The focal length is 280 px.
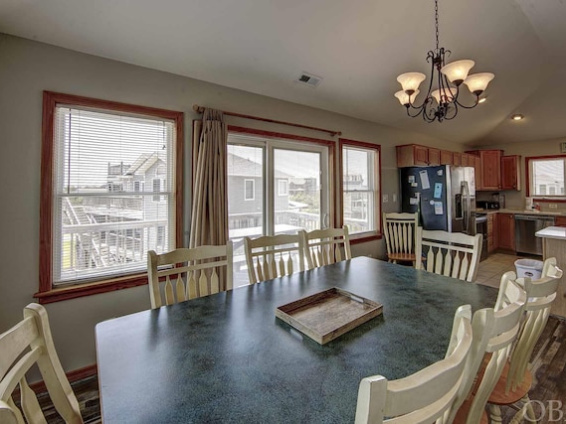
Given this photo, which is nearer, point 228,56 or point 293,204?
point 228,56

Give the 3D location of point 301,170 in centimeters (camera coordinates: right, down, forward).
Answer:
(25, -53, 350)

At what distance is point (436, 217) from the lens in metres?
4.23

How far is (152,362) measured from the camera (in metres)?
0.94

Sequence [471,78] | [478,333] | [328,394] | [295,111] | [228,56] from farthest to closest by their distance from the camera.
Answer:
[295,111]
[228,56]
[471,78]
[328,394]
[478,333]

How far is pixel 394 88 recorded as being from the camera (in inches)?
139

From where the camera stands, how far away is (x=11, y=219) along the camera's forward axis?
1.94 metres

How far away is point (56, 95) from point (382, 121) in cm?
396

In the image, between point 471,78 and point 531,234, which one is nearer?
point 471,78

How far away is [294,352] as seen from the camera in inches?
39.0

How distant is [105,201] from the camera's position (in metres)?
2.29

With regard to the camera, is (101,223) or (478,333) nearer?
(478,333)

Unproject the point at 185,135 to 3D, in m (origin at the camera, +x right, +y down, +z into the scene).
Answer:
(-0.89, -0.70, 2.57)

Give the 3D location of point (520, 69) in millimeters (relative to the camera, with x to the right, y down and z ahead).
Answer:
(3357, -2017, 3765)

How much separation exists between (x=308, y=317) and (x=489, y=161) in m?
6.79

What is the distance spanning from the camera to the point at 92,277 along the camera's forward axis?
7.30 feet

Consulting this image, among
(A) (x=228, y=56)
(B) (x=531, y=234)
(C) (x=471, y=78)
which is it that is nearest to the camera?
(C) (x=471, y=78)

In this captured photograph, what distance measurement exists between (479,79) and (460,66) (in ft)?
0.96

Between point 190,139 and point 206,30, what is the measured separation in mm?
893

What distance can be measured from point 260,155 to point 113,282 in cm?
185

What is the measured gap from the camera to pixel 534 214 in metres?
5.30

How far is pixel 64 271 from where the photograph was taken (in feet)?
7.02

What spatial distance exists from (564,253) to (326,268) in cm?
273
